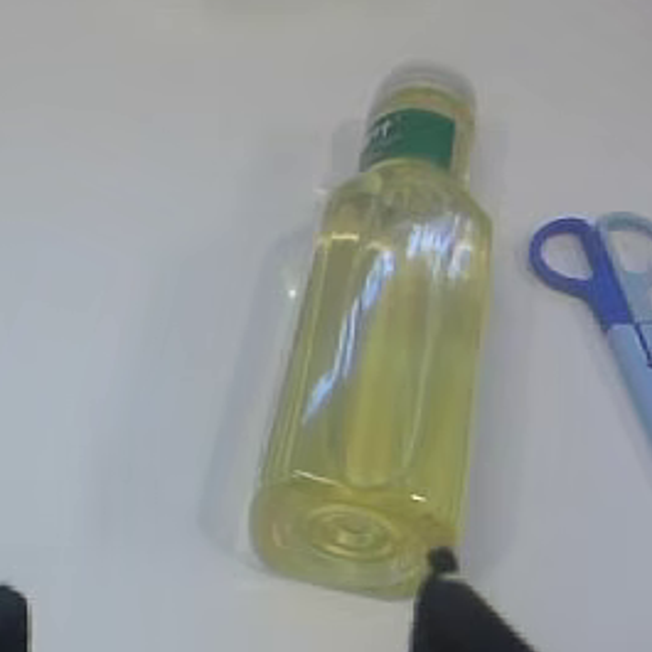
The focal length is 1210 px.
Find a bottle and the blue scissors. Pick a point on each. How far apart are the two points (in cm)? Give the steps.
Bottle: pixel (372, 426), depth: about 35.7 cm
Blue scissors: pixel (618, 291), depth: about 45.0 cm
Offset in the image plane: about 11.3 cm
Depth offset = 45.0 - 35.7 = 9.3 cm
Total distance = sqrt(offset in the image plane^2 + depth offset^2) = sqrt(11.3^2 + 9.3^2) = 14.6 cm
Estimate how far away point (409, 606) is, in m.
0.379
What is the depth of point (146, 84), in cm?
52.6
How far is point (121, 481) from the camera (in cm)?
40.4
